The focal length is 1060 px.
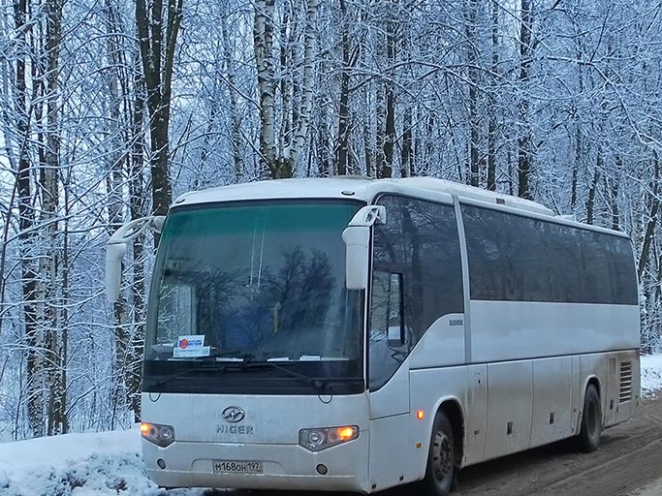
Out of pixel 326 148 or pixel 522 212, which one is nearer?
pixel 522 212

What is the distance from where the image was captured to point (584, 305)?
16262 mm

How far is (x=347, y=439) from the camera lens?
9.66m

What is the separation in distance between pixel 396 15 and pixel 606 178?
1664cm

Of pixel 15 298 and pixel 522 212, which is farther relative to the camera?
pixel 15 298

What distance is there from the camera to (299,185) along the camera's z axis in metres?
10.7

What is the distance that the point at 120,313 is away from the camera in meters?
19.2

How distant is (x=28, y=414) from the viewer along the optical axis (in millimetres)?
21492

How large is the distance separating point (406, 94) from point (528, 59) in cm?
246

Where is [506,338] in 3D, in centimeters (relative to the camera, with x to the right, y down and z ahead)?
(219, 113, 1325)

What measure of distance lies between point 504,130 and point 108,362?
34.6 feet

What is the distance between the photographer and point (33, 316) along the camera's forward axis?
16.7 meters

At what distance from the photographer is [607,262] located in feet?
58.1

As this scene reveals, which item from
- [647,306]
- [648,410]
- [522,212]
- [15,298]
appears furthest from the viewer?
[647,306]

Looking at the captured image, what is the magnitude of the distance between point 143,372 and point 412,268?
9.50 ft

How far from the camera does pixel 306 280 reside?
1004cm

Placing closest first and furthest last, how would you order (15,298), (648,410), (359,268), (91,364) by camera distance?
1. (359,268)
2. (15,298)
3. (648,410)
4. (91,364)

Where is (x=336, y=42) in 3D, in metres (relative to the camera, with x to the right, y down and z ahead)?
(0.10, -3.68, 18.94)

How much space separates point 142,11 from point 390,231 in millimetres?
8885

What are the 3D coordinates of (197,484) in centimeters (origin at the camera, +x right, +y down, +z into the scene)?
(-126, 223, 1006)

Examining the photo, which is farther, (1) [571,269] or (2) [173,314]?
(1) [571,269]

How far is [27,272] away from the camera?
54.6 feet

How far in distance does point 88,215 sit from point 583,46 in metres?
11.3
